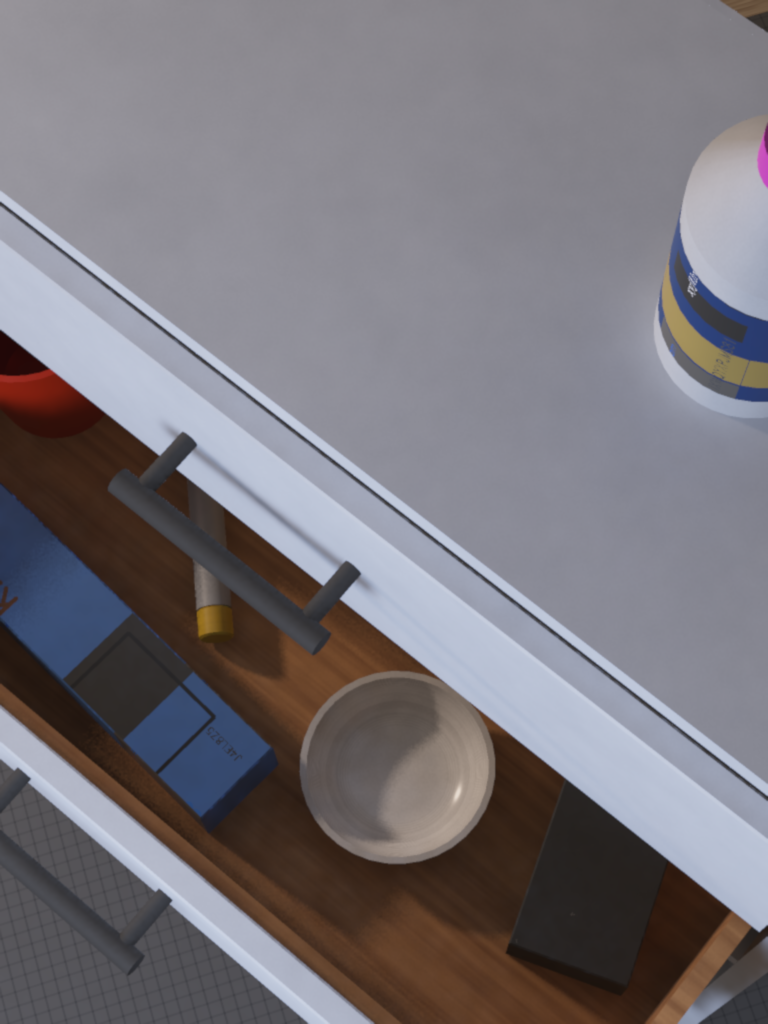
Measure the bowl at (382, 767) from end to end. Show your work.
Real size ≈ 8.7 cm
Endpoints: (300, 767), (494, 767)
Size in the image = 494 − 300 = 194 px
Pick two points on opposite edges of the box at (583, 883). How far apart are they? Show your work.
Real size ≈ 5.3 cm
Endpoints: (535, 867), (653, 908)
Size in the image = √((653 − 535)² + (908 − 867)²) = 125 px
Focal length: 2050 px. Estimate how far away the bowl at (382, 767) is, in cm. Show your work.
Depth = focal length × real size / size in the image = 2050 × 8.7 / 194 = 91.9 cm
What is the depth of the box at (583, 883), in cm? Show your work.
Depth = focal length × real size / size in the image = 2050 × 5.3 / 125 = 86.9 cm
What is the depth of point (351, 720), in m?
0.939
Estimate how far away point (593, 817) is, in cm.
89.6
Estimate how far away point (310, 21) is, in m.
0.757
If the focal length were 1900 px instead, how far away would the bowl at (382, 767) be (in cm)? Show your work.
Depth = focal length × real size / size in the image = 1900 × 8.7 / 194 = 85.2 cm
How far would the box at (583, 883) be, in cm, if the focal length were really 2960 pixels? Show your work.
Depth = focal length × real size / size in the image = 2960 × 5.3 / 125 = 125.5 cm
